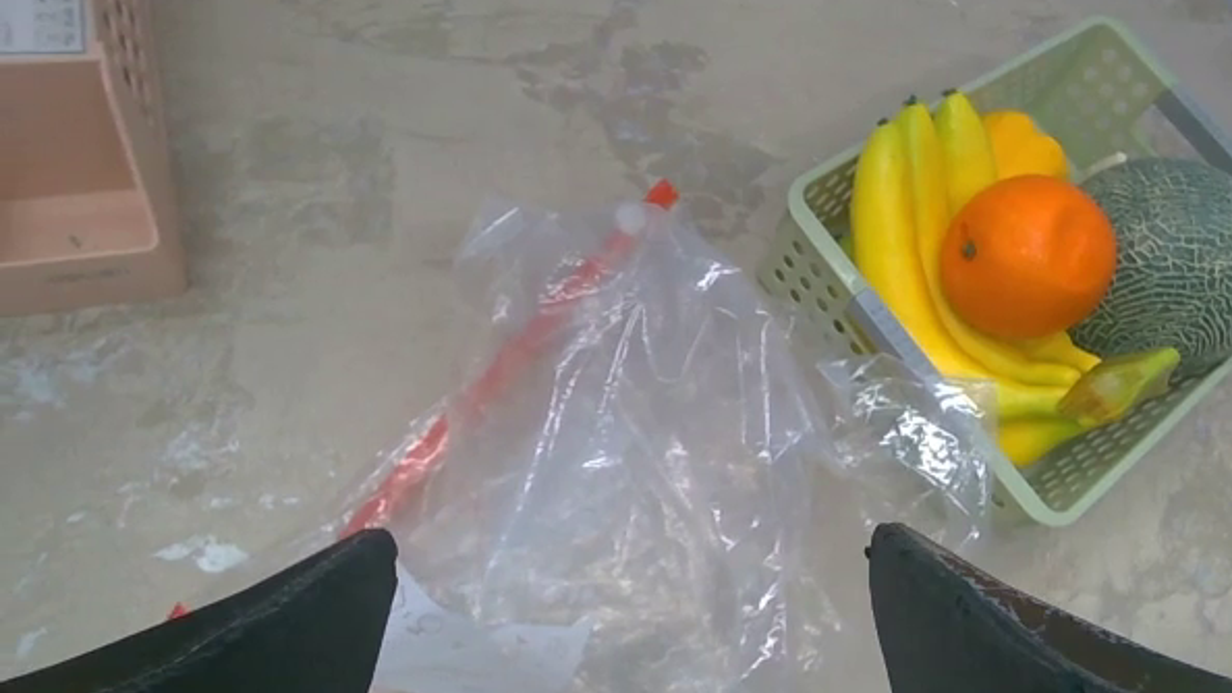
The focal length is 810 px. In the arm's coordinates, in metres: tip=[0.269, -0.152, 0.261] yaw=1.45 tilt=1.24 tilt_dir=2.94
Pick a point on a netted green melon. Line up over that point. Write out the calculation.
Netted green melon: pixel (1195, 235)
Going straight down, the gripper lands at: (541, 653)
Gap right in the image ≈ 0.293 m
Gap up in the image ≈ 0.191 m
Image right, in the arm's axes = (cos(yaw), sin(yaw)) = (cos(1.45), sin(1.45)) = (0.121, 0.993)
Image up, in the arm's axes = (-sin(yaw), cos(yaw)) = (-0.993, 0.121)
Move = gap right × image right + gap up × image up = 0.293 × (0.121, 0.993) + 0.191 × (-0.993, 0.121) = (-0.154, 0.314) m
New position = tip + move = (0.269, -0.152) + (-0.154, 0.314) = (0.115, 0.162) m
Distance to move = √((-0.154)² + 0.314²) = 0.350 m
Lined up before the move (within 0.02 m)? 0.350 ≥ 0.02, so no
